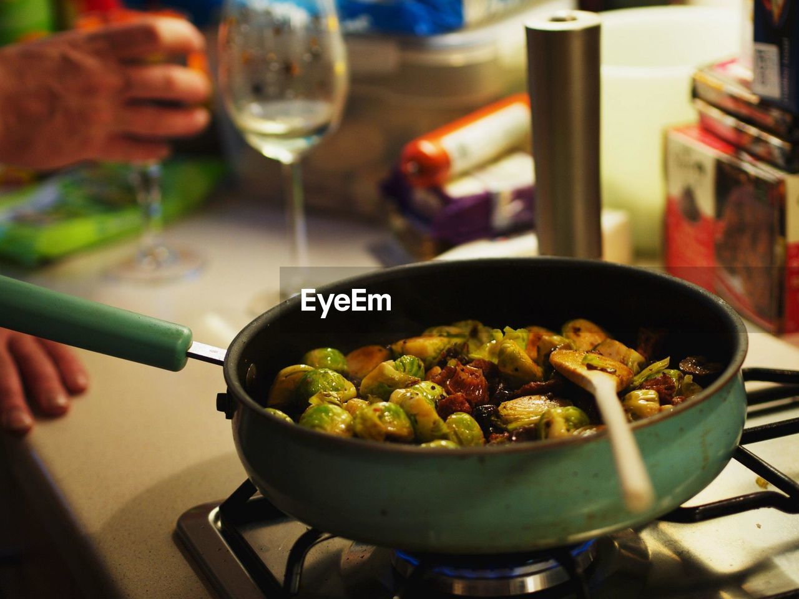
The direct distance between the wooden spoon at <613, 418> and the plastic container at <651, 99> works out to 474 millimetres.
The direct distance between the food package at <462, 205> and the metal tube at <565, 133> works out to 215 millimetres.
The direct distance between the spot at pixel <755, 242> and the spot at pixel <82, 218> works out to 635 millimetres.
